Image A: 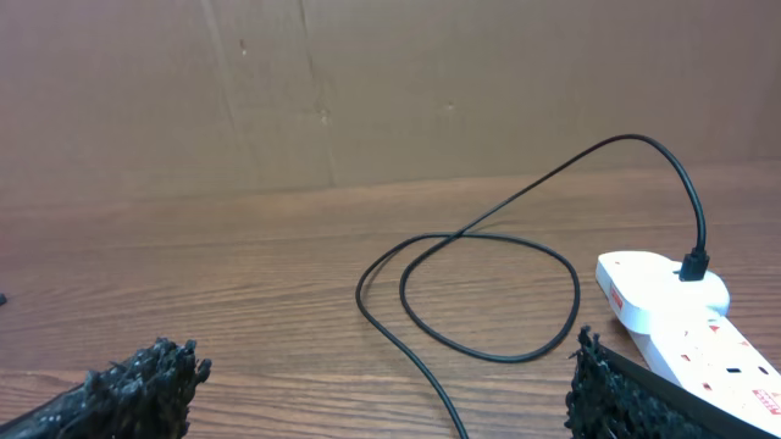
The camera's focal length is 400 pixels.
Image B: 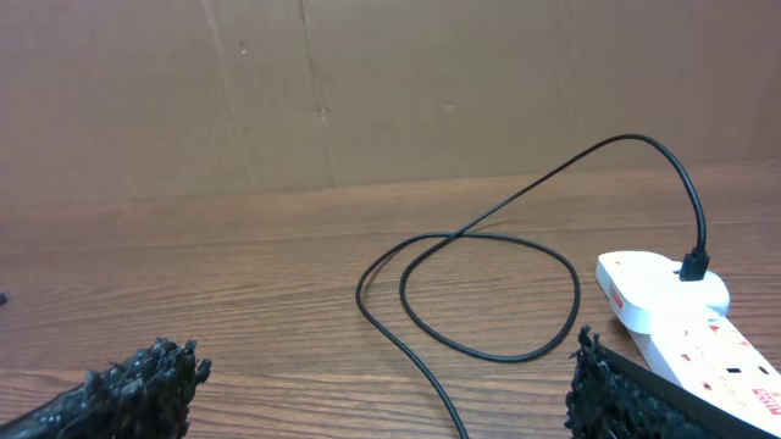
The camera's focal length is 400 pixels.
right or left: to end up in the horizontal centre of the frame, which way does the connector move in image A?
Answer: Left
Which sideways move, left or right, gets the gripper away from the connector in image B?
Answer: Left
